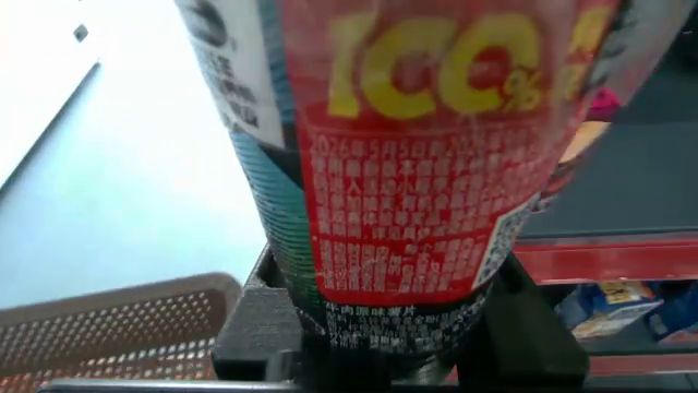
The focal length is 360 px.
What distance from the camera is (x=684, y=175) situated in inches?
13.65

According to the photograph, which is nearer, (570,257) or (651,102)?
(570,257)

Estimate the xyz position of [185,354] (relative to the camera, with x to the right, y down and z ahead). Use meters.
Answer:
(-0.179, 0.168, 0.390)

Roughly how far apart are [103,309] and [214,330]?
4.33 inches

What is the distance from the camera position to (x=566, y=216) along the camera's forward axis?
32.4 centimetres

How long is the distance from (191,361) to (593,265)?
0.414 m

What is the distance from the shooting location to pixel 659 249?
0.306 meters

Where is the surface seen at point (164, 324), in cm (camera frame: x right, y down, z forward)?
(-19.4, 13.0, 37.3)

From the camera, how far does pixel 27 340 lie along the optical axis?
0.351 meters

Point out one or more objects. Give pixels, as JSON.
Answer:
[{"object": "can", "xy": [414, 164]}]

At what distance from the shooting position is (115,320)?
1.181 ft

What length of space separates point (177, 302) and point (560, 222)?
14.81 inches

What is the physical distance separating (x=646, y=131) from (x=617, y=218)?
142 mm

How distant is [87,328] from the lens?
35.7cm

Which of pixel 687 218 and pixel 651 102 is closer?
pixel 687 218

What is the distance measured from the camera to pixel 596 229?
31.3 cm

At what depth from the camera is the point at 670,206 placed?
0.324 meters
